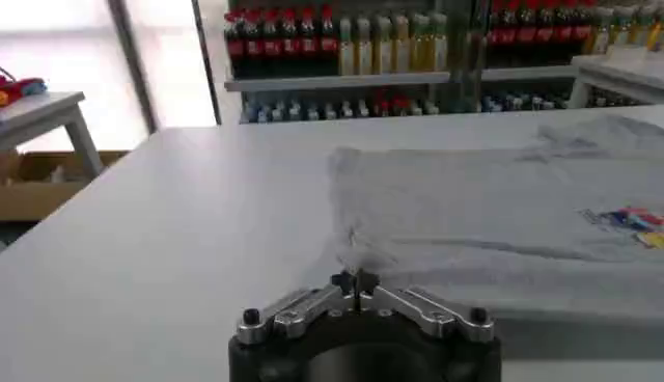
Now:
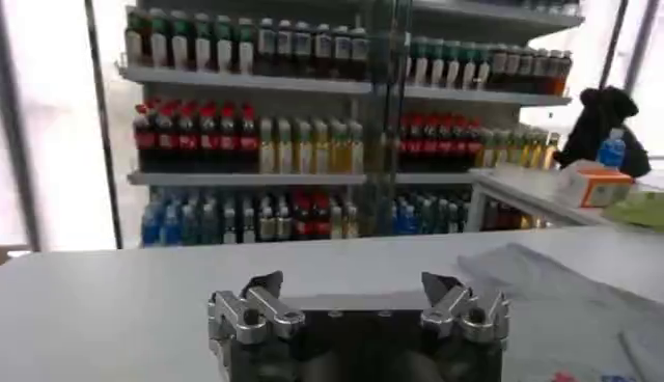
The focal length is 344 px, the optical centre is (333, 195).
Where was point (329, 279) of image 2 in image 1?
[408, 142]
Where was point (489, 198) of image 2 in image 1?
[595, 91]
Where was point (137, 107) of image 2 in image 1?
[225, 16]
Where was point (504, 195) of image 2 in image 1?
[617, 82]
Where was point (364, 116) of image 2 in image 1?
[449, 6]
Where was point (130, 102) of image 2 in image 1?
[220, 14]
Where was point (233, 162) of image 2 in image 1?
[316, 66]
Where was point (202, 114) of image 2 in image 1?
[284, 18]
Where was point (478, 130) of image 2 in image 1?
[591, 10]
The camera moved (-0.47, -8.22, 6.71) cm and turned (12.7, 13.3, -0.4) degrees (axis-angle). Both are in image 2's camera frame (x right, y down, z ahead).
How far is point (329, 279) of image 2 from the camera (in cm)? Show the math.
In image 1: (408, 142)
Lens distortion: small
With the camera's turn undone = (408, 142) rotated by (-12.7, -13.3, 0.4) degrees = (326, 220)
Parallax in y = 220 - 279 = -59 px
Pixels from centre = 220 - 195 = 25 px
Depth = (focal length * move down - pixels from centre * move ahead) / parallax = (344 * (-8.22) - 25 * 6.71) / (-59) = (-2827.68 - 167.75) / (-59) = -2995.43 / (-59) = 50.8 cm
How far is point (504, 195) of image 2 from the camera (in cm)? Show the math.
In image 1: (617, 82)
Lens distortion: small
With the camera's turn undone = (617, 82) rotated by (-12.7, -13.3, 0.4) degrees = (495, 173)
Parallax in y = 173 - 195 = -22 px
Pixels from centre = 173 - 195 = -22 px
Depth = (focal length * move down - pixels from centre * move ahead) / parallax = (344 * (-8.22) - (-22) * 6.71) / (-22) = (-2827.68 - (-147.62)) / (-22) = -2680.06 / (-22) = 121.8 cm
